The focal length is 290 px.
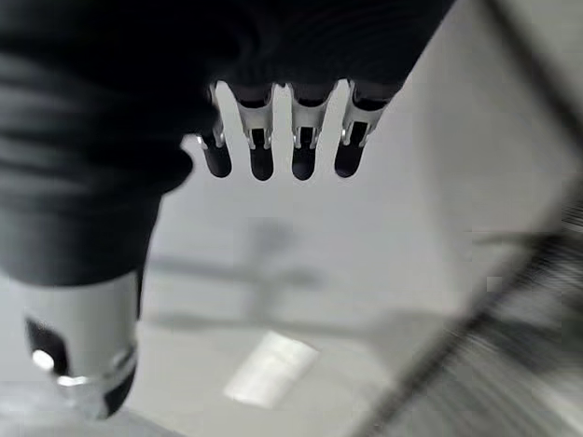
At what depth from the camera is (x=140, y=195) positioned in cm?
6.0

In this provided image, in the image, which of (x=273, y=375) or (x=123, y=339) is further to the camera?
(x=273, y=375)

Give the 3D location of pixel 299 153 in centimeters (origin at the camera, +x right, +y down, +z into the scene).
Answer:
(0.5, -4.1, 18.6)

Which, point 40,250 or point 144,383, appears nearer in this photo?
point 40,250

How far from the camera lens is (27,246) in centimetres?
5.9

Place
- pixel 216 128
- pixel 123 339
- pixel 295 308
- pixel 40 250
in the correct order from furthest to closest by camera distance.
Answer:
pixel 295 308 > pixel 216 128 > pixel 123 339 > pixel 40 250

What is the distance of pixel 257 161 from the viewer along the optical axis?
19.2cm

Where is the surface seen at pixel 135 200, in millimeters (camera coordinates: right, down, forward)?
(-32, -4, 60)

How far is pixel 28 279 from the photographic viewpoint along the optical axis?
0.065m

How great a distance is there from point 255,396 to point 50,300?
1.461 feet

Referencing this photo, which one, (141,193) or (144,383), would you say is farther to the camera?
(144,383)

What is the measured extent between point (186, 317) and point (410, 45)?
40.0cm

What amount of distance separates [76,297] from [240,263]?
30.5cm

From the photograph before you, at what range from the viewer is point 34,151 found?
4.9 cm

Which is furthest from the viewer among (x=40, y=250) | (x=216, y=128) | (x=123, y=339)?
(x=216, y=128)

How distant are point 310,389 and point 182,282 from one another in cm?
25.7

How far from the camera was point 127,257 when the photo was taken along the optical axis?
0.073 meters

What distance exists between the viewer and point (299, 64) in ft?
0.235

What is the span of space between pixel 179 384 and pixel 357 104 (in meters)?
0.456

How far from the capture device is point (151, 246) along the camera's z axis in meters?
0.357

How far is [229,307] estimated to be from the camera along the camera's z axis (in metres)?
0.392

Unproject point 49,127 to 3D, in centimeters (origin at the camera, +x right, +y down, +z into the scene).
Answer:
(-3.9, -1.5, 4.7)

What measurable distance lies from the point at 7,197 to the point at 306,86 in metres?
0.107
